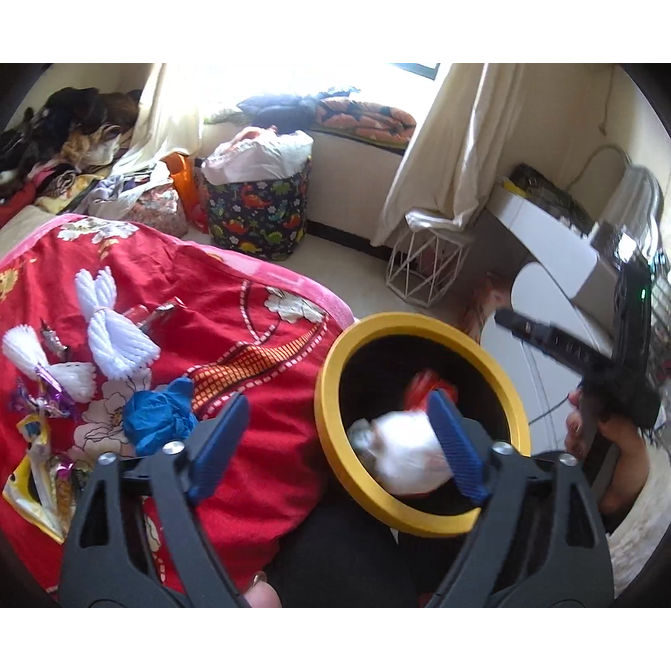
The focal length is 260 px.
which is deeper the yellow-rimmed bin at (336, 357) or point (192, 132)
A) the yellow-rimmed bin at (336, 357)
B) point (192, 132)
B
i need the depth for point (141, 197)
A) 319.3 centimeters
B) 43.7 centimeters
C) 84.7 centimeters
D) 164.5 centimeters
C
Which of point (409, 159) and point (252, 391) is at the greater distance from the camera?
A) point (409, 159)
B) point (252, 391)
A
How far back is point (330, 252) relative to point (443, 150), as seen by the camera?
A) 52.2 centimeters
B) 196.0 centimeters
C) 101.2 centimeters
A
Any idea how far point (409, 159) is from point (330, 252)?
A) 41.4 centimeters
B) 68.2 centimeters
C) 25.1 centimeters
B
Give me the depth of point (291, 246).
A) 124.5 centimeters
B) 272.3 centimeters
A
